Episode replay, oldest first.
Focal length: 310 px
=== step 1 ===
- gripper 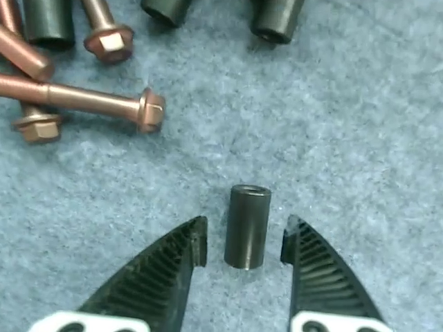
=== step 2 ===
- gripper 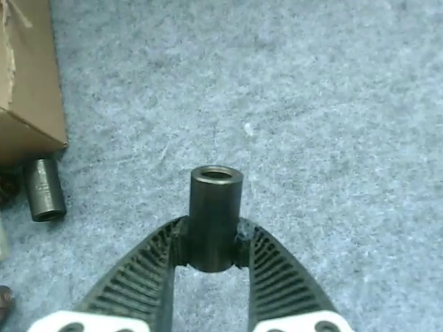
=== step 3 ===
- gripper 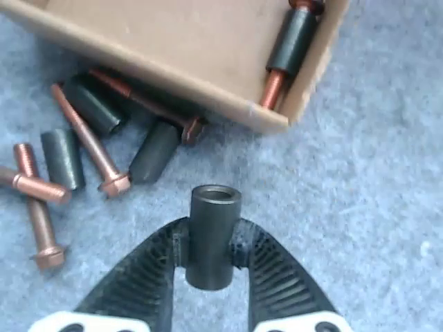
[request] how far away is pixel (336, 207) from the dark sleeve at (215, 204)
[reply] 0.118 metres.
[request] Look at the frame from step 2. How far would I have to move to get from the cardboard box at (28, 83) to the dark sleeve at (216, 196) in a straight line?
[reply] 0.145 metres.
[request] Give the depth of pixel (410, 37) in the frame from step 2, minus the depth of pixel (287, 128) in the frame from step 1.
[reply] 0.056 metres.
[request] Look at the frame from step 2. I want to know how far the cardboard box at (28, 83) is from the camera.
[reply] 0.177 metres.
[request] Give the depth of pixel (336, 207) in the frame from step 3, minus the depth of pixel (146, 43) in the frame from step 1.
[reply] 0.053 metres.
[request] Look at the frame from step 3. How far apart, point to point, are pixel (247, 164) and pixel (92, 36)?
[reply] 0.105 metres.
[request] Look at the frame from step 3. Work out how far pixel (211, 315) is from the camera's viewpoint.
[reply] 0.192 metres.
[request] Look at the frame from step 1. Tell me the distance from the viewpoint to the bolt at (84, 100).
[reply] 0.128 metres.
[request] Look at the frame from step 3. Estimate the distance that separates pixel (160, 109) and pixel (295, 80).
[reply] 0.079 metres.
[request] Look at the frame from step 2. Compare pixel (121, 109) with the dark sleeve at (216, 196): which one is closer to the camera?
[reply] The dark sleeve at (216, 196).
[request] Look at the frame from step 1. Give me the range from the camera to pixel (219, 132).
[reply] 0.143 metres.
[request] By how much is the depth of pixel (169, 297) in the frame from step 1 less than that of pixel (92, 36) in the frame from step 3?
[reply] 0.050 metres.
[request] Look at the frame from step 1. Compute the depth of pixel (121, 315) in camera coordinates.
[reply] 0.076 metres.
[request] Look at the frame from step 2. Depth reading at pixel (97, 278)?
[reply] 0.179 metres.
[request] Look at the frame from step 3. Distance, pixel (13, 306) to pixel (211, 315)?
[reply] 0.122 metres.
